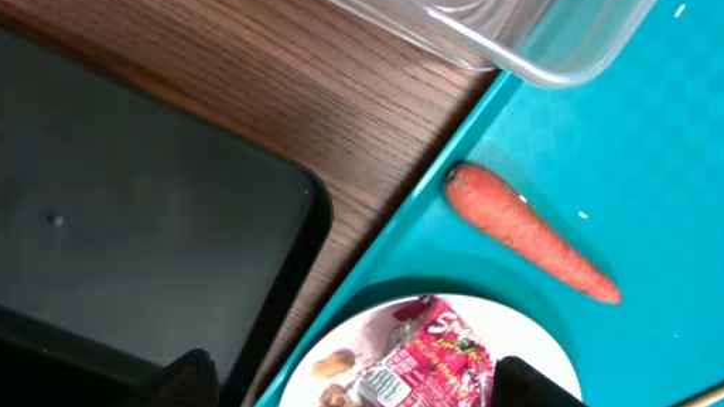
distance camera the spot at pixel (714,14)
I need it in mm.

244 millimeters

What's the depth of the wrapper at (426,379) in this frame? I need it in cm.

26 centimeters

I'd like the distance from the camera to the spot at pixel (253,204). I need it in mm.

254 millimeters

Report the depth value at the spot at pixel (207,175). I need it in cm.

25 centimeters

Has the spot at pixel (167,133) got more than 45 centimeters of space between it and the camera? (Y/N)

N

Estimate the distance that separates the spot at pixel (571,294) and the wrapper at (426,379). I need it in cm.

10 centimeters

